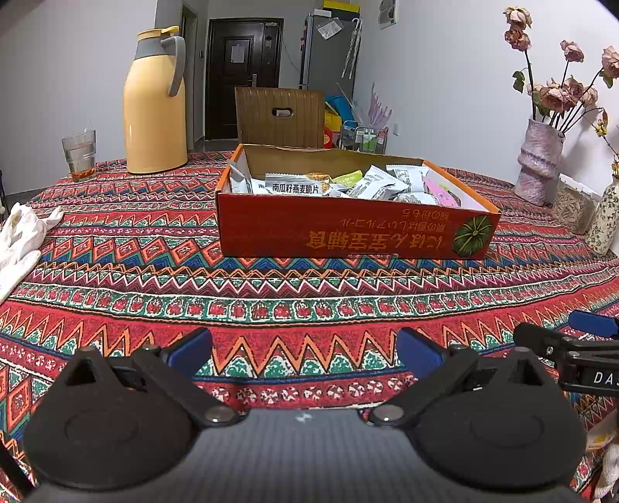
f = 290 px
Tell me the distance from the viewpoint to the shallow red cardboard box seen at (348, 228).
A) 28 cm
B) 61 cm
A) 28 cm
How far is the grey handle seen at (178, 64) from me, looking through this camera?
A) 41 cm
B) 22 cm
A) 41 cm
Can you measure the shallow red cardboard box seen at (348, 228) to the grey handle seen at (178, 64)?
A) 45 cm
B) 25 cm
A) 45 cm
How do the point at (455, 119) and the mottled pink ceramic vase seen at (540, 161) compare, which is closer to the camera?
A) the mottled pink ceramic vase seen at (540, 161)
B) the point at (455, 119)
A) the mottled pink ceramic vase seen at (540, 161)
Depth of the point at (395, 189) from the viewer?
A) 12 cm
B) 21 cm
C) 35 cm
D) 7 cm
C) 35 cm
